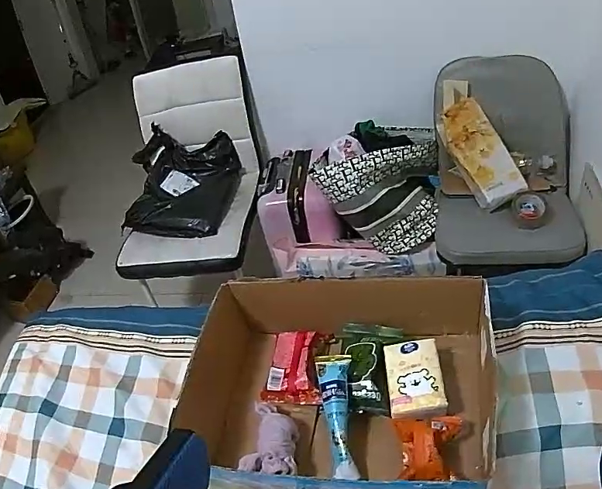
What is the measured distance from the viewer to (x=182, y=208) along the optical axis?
1481 mm

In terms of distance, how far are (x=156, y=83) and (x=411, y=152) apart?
88.6 centimetres

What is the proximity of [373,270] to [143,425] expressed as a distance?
34.03 inches

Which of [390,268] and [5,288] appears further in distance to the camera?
[5,288]

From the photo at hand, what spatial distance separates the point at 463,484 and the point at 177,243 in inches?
47.72

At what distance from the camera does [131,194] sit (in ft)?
8.867

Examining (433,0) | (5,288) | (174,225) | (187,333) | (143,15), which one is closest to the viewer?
(187,333)

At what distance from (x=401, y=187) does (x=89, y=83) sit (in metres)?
4.421

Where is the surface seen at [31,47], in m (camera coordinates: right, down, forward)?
(-2.944, -2.092, 4.189)

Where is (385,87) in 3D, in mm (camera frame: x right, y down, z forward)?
(242, -483, 1405)

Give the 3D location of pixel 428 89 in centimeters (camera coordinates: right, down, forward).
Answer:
(36.8, -47.9, 137.5)

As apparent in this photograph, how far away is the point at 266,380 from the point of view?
63.4 centimetres

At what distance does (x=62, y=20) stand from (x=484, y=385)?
5.247 metres

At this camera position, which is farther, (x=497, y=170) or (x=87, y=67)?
(x=87, y=67)

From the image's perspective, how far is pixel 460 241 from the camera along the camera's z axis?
1.213 m

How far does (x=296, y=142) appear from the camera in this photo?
5.275 ft

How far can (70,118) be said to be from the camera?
3.931m

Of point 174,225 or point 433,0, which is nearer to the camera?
point 433,0

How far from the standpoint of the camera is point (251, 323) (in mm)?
686

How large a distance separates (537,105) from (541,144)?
0.407ft

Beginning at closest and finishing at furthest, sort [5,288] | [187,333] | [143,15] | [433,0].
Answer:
[187,333]
[433,0]
[5,288]
[143,15]

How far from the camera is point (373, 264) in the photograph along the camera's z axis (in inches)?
52.82

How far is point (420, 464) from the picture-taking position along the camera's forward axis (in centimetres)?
47.6
